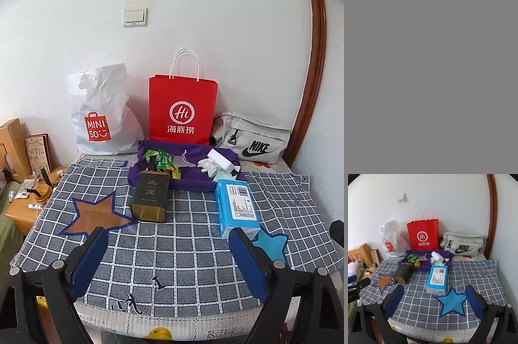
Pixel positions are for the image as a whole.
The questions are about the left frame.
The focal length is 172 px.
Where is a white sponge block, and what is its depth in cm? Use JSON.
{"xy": [223, 158], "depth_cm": 48.7}
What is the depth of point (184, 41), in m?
0.47
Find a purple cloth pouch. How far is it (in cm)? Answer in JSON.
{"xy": [193, 156], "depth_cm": 61.5}
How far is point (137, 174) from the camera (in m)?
0.47
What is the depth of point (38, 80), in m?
0.51
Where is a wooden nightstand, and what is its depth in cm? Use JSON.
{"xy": [23, 212], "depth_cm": 56.3}
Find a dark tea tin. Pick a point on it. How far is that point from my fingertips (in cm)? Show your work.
Where the fingertips would meet: pixel (168, 227), depth ≈ 13.1 cm
Dark tea tin: pixel (150, 195), depth ≈ 38.5 cm
Ahead = object depth - fingertip depth = 38.5 - 13.1 = 25.4 cm
Right of the fingertips ≈ -4.1 cm
Down from the fingertips ≈ -0.6 cm
Distance = √(ahead² + right² + down²) = √(25.4² + (-4.1)² + (-0.6)²) = 25.7 cm
